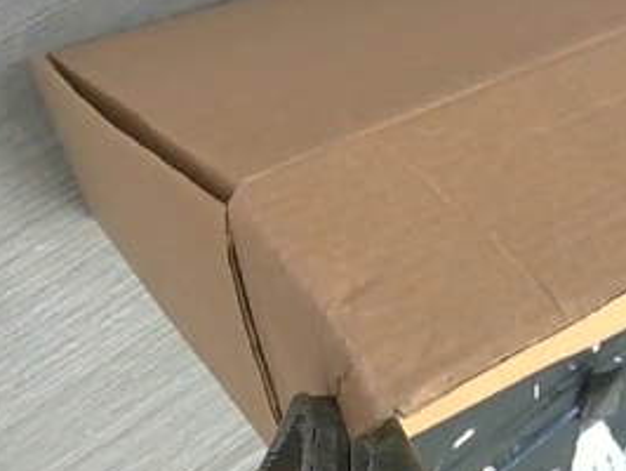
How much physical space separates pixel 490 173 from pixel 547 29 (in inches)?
2.53

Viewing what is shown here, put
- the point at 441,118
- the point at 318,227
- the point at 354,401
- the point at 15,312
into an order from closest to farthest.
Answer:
1. the point at 354,401
2. the point at 318,227
3. the point at 441,118
4. the point at 15,312

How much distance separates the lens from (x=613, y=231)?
0.470 feet

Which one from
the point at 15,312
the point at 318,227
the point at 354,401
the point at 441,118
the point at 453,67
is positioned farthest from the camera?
the point at 15,312

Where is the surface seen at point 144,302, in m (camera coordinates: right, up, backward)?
(-0.063, -0.026, -0.355)

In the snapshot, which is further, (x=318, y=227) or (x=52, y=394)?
(x=52, y=394)

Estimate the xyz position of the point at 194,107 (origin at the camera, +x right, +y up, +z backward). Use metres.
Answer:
(-0.027, 0.029, -0.215)

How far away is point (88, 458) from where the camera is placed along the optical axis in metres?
0.357

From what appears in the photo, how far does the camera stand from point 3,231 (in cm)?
32.6

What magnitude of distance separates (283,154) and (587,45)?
0.070 metres

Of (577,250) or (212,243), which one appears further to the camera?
(212,243)

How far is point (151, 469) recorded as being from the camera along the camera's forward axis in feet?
1.217

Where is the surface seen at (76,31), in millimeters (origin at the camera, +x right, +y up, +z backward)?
(-80, 69, -323)

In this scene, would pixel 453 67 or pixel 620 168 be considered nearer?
pixel 620 168

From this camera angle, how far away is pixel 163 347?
362mm

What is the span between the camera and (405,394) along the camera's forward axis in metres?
0.122

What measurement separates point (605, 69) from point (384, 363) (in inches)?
3.54

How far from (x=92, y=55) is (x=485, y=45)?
14.2 centimetres

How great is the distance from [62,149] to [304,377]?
0.198 metres

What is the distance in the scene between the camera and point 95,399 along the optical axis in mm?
353

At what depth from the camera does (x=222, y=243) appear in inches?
6.67

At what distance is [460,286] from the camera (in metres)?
0.137

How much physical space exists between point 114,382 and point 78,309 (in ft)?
0.108
